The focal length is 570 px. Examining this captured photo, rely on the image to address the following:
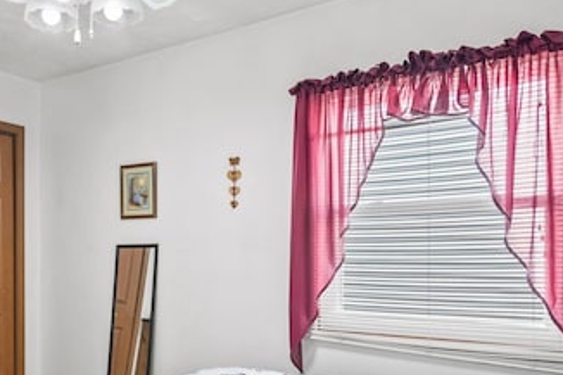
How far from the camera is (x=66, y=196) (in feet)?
13.1

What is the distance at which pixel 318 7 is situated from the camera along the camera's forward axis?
3255 mm

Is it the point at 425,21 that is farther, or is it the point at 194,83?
the point at 194,83

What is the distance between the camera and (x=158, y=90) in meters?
3.70

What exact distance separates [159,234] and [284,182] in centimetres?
92

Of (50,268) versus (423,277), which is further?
(50,268)

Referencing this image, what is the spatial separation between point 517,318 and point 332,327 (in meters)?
0.84

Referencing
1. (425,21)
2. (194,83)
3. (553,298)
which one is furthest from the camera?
(194,83)

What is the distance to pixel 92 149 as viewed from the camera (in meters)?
3.92

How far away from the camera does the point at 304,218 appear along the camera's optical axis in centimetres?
306

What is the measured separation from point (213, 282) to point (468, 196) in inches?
57.4

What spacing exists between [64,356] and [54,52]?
2132 mm

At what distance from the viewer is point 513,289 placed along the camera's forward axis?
8.75 ft

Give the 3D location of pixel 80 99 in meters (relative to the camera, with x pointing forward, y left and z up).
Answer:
(4.02, 1.46, 0.64)

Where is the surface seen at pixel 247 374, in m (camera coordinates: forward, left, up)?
(2.73, 0.16, -0.91)

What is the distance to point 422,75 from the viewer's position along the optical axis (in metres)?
2.90

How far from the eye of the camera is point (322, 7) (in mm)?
3244

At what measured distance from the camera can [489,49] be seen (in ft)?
9.10

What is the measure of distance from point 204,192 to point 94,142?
40.8 inches

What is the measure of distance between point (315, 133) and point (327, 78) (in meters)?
0.29

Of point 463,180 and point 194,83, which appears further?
point 194,83

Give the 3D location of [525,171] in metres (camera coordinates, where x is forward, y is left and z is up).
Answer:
(2.67, -1.01, 0.05)

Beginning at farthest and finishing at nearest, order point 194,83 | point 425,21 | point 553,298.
point 194,83 > point 425,21 > point 553,298
